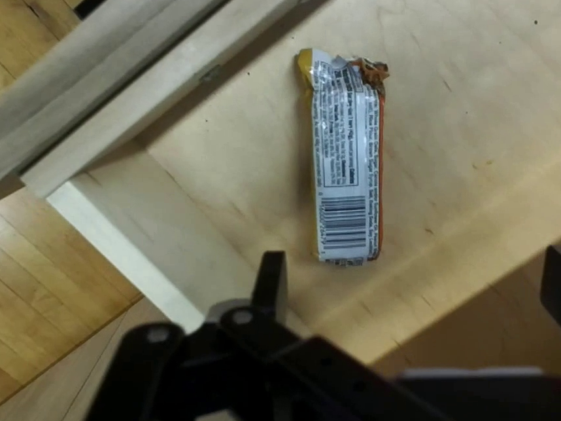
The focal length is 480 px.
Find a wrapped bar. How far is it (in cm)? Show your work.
Position in the image: (346, 160)
Endpoints: (341, 57), (363, 263)
Size in pixels = √((363 - 341)² + (263 - 57)²) = 207 px
Real size ≈ 11.8 cm
Depth = focal length · real size / size in pixels = 480 · 11.8 / 207 = 27.4 cm
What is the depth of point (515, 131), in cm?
28.8
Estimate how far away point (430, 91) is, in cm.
27.6
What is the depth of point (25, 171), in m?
0.185
